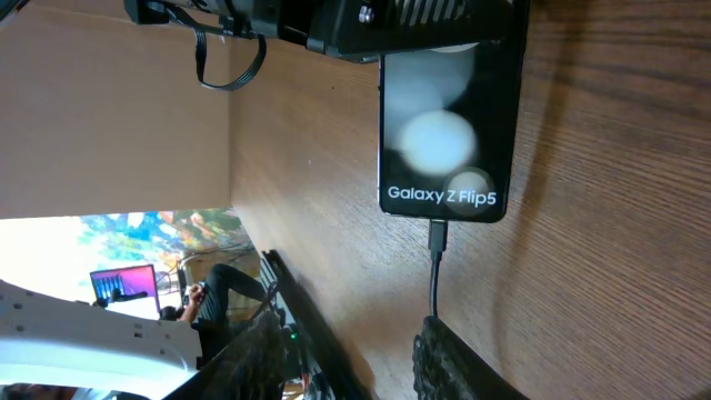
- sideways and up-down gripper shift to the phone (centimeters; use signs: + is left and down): [-4.9, -4.7]
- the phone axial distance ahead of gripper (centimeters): 11.7
